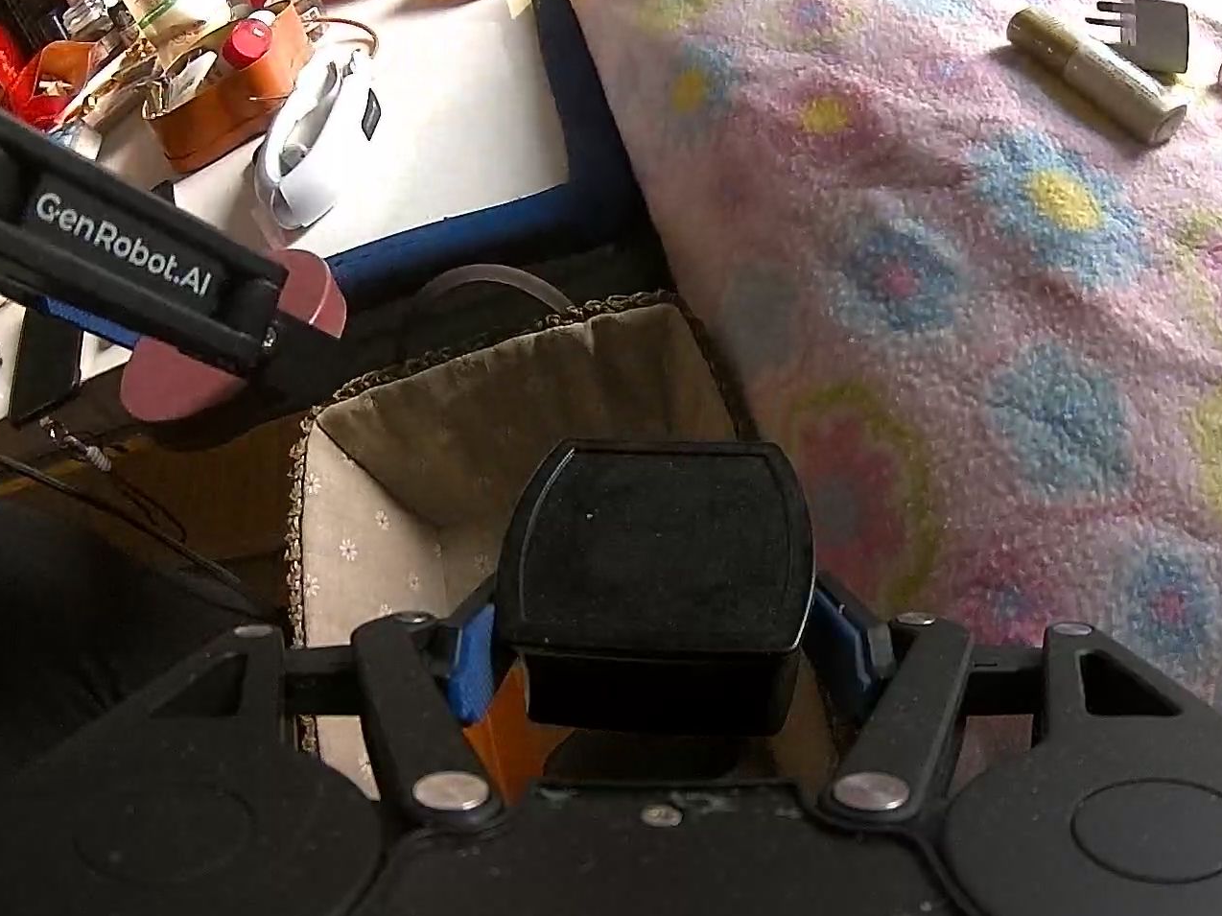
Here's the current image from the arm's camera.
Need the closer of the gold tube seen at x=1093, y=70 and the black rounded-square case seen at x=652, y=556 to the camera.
black rounded-square case
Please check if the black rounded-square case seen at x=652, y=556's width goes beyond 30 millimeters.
Yes
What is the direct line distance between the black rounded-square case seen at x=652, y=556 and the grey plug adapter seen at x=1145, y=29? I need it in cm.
31.8
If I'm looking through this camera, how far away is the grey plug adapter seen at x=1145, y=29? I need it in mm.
237
